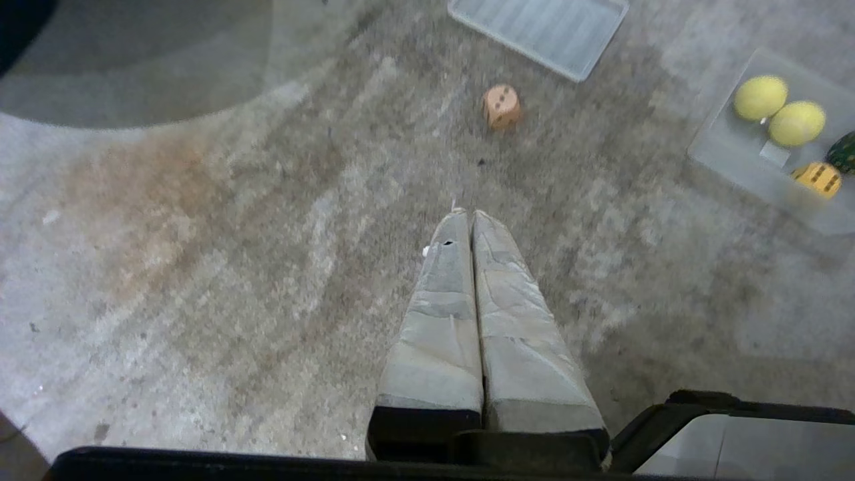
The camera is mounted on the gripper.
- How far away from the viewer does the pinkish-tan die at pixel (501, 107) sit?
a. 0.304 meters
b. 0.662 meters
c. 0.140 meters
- b.
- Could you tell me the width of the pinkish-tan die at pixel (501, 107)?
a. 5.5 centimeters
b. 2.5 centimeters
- a.
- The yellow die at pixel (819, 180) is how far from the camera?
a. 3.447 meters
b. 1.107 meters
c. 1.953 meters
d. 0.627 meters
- d.
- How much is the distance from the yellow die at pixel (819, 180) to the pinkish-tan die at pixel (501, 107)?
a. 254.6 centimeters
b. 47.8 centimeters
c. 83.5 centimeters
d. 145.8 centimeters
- b.
